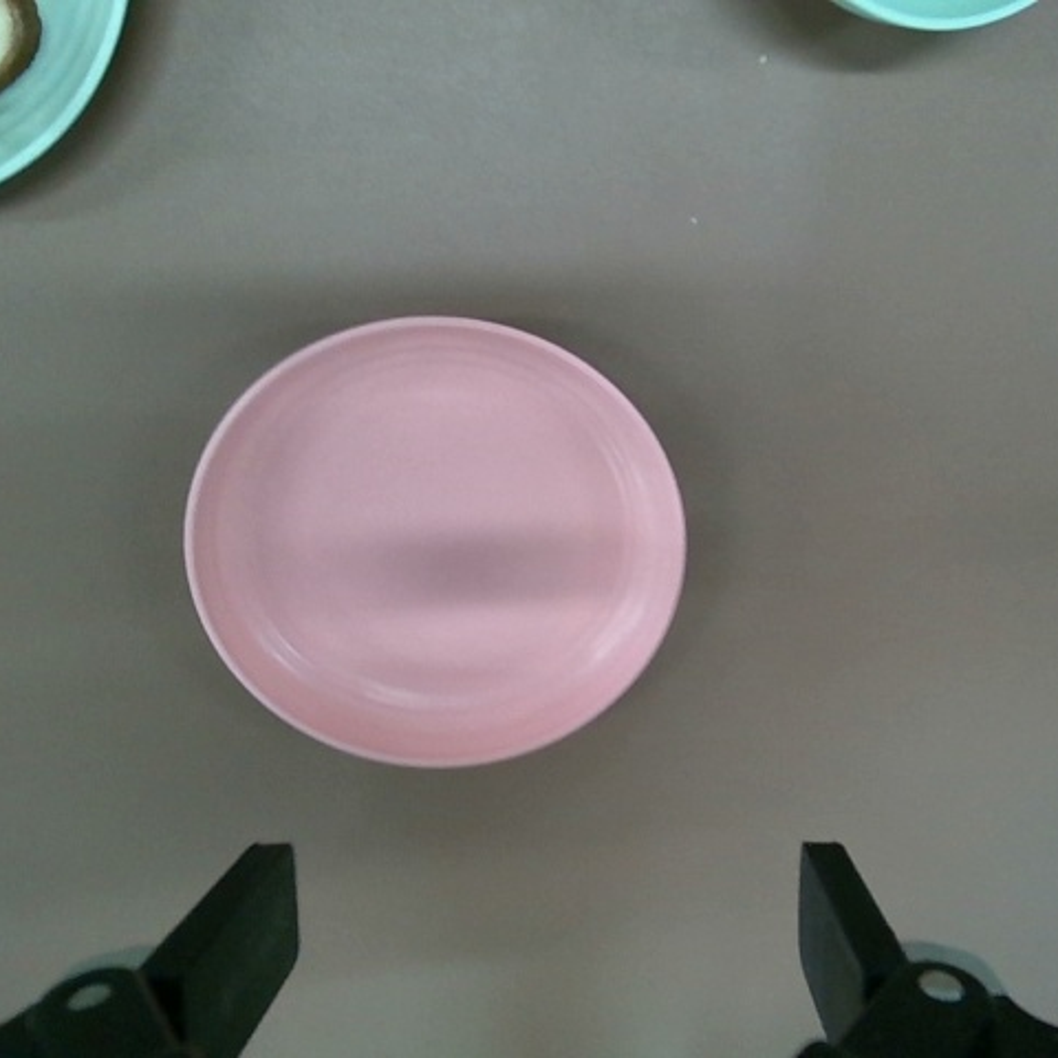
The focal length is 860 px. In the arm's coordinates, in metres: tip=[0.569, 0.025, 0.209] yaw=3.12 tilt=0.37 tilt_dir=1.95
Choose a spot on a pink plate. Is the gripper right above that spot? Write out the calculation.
Pink plate: pixel (435, 541)
Where the gripper would land: (500, 479)
Offset right in the picture ~ -0.029 m
Offset up in the picture ~ -0.026 m
Picture right, in the arm's axes = (cos(yaw), sin(yaw)) = (cos(3.12), sin(3.12)) = (-1.000, 0.022)
Picture up, in the arm's axes = (-sin(yaw), cos(yaw)) = (-0.022, -1.000)
Move = offset right * picture right + offset up * picture up = -0.029 * (-1.000, 0.022) + (-0.026) * (-0.022, -1.000) = (0.030, 0.025) m
Goal = tip + move = (0.569, 0.025) + (0.030, 0.025) = (0.599, 0.050) m
Distance to move = sqrt(0.030**2 + 0.025**2) = 0.039 m
Lined up (within 0.02 m)? 0.039 >= 0.02, so no
